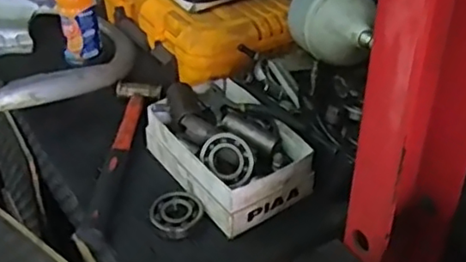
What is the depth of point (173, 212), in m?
0.746
